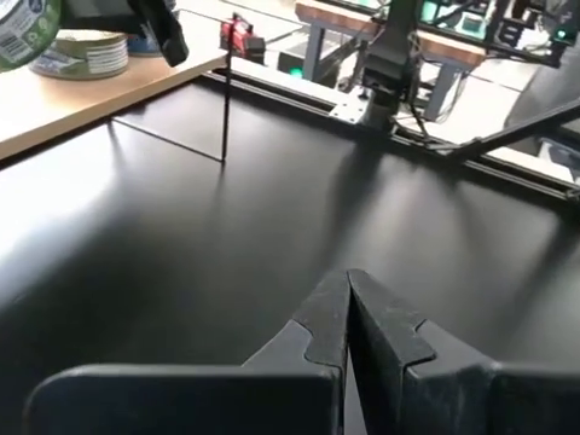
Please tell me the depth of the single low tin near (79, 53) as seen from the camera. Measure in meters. around 0.332 meters
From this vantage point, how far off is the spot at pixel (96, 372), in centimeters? around 3.5 centimeters
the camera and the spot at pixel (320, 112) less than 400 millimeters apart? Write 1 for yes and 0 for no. 0
